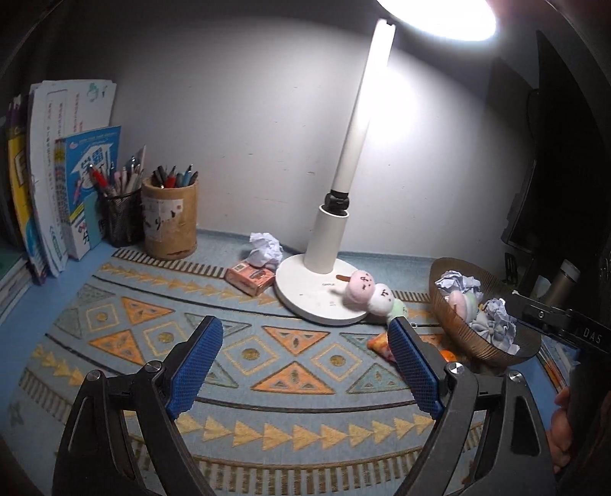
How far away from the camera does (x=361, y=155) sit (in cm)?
36.0

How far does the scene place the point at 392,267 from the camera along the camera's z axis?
18.07 inches

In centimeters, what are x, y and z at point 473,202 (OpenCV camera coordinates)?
(37.3, -11.4, 40.5)

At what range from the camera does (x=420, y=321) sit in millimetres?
343

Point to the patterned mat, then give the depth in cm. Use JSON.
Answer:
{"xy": [190, 313], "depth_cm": 26.4}

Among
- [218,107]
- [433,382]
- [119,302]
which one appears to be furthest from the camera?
[218,107]

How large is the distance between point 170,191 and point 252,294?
188mm

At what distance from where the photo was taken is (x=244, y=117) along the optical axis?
320 millimetres

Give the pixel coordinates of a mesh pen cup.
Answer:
(122, 218)

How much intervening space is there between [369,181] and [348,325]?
0.797 feet

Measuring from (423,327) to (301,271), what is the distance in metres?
0.220

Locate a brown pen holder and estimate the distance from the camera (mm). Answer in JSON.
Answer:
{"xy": [169, 221], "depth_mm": 305}

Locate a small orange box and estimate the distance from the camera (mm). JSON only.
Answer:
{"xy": [249, 281], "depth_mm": 315}

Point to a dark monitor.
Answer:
(565,153)

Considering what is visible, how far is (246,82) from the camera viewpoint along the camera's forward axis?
290mm

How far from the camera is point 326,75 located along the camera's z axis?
290mm

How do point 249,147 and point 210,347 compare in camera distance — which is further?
point 249,147

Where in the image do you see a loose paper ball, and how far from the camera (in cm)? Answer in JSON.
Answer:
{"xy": [265, 248], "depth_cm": 34.0}

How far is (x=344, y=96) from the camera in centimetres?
30.8

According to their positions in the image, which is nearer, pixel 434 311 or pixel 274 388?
pixel 274 388

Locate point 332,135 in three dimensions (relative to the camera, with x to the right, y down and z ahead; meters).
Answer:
(0.047, -0.193, 0.342)

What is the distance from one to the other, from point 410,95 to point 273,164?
0.892ft

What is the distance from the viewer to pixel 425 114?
32.0cm
